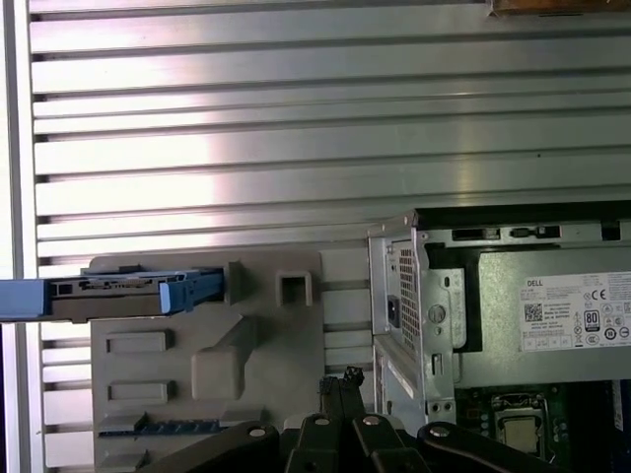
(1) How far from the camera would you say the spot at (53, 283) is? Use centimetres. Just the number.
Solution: 21.7
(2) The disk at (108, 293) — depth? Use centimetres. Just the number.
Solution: 21.8
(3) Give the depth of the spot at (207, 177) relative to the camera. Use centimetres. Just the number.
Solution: 37.5
